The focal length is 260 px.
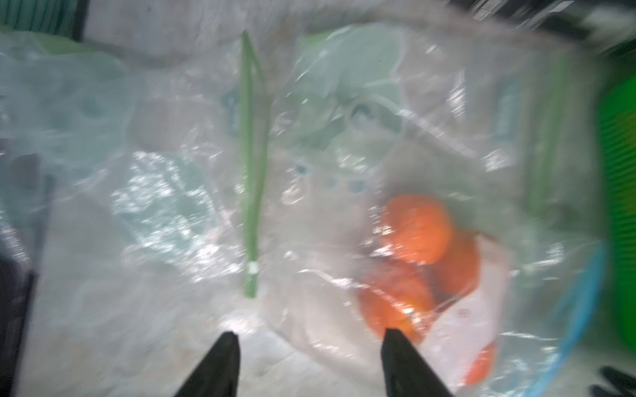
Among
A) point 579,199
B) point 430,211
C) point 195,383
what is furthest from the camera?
point 579,199

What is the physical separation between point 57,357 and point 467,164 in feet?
1.70

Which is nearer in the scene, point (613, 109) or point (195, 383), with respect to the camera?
point (195, 383)

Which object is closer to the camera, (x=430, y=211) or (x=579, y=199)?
(x=430, y=211)

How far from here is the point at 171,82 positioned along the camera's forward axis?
0.933 feet

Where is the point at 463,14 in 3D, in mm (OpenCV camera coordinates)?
(172, -205, 302)

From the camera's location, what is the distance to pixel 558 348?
1.030ft

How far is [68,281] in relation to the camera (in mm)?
286

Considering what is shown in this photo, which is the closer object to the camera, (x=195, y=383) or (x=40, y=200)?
(x=195, y=383)

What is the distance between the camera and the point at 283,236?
0.29m

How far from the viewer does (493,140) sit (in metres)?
0.30

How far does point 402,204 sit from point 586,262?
0.24 m

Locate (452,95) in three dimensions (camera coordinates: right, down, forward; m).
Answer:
(0.157, -0.114, 0.301)

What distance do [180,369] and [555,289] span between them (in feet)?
1.47

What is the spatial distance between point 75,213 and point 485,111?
481 millimetres

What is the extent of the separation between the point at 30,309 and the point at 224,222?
242mm

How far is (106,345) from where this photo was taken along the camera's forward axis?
28.8cm

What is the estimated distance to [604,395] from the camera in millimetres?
250

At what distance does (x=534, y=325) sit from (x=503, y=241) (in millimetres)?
100

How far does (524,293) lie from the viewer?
311 mm

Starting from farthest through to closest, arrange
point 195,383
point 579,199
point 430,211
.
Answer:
point 579,199 > point 430,211 > point 195,383

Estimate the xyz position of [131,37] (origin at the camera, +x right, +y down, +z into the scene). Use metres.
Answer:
(-0.220, -0.178, 0.289)

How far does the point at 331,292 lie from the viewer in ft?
0.98
